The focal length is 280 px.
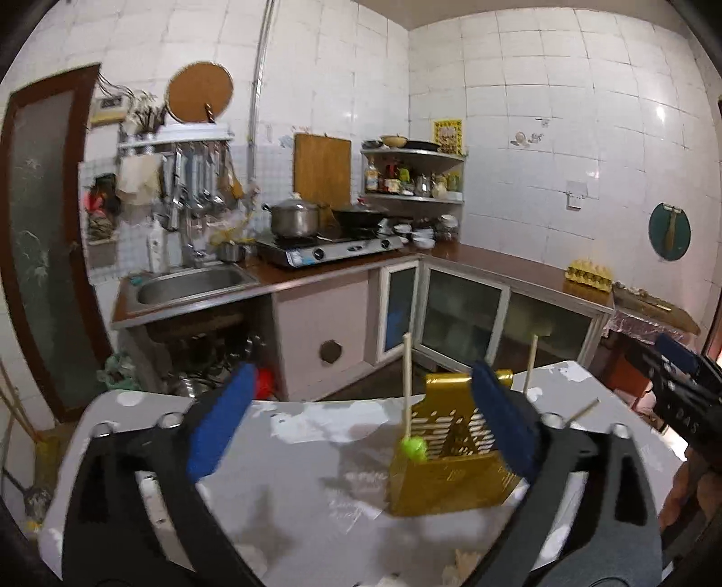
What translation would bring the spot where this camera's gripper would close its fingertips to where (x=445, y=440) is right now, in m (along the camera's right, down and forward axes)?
(0.103, 0.150, 0.162)

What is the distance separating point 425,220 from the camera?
205.4 centimetres

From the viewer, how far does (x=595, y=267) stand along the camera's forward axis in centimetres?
112.7

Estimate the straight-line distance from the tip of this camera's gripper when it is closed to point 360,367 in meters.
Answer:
1.481

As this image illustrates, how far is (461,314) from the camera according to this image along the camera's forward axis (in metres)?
1.495

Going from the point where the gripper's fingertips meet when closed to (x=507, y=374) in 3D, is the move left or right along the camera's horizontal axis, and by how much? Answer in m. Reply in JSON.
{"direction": "right", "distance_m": 0.166}

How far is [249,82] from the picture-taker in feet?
3.706

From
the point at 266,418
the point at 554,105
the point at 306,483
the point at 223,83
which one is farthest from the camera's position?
the point at 554,105

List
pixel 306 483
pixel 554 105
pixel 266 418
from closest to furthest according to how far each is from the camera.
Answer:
1. pixel 306 483
2. pixel 266 418
3. pixel 554 105

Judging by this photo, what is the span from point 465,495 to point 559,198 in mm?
1774

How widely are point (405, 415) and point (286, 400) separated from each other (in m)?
1.107

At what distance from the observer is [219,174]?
3.885 feet

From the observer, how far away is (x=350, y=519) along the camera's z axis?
0.793 feet

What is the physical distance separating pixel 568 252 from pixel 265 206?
176.6 cm

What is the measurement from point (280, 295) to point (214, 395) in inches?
39.44

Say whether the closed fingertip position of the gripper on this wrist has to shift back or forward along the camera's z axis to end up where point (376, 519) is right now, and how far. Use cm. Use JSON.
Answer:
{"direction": "forward", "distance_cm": 11.3}

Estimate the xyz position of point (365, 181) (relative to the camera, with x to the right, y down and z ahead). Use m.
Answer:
(0.031, -0.753, 1.884)

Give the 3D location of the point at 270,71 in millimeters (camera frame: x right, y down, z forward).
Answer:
(-514, -1239, 1177)

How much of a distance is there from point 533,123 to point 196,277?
2.111 metres

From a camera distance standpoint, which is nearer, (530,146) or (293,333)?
(293,333)

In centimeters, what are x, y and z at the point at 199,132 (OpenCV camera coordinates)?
(-76.7, -74.1, 101.2)

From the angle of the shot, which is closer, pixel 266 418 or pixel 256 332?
pixel 266 418

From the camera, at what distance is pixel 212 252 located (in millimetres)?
1259

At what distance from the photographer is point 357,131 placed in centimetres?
172.1

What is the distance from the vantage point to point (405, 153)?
1716 mm

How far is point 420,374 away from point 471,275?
2.317ft
